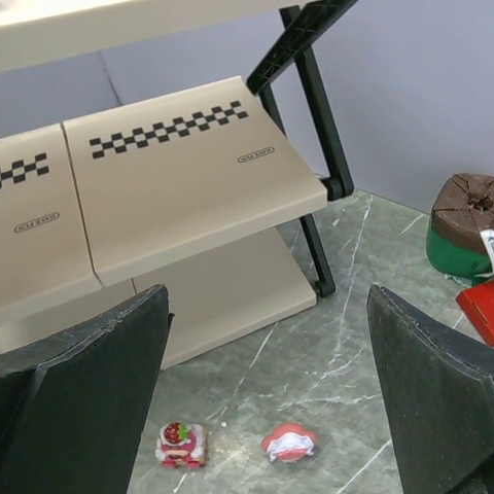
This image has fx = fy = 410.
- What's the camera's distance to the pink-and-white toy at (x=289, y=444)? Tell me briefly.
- 42.4 centimeters, roughly.
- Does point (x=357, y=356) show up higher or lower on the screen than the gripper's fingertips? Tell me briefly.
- Point (x=357, y=356) is lower in the photo.
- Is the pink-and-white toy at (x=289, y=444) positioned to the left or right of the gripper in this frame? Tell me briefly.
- Right, as far as I can tell.
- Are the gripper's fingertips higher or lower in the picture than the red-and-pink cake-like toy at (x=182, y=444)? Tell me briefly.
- The gripper's fingertips are higher in the picture.
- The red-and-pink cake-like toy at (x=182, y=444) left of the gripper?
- yes
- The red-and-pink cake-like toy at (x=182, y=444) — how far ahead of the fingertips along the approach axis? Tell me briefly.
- 2.9 centimeters.
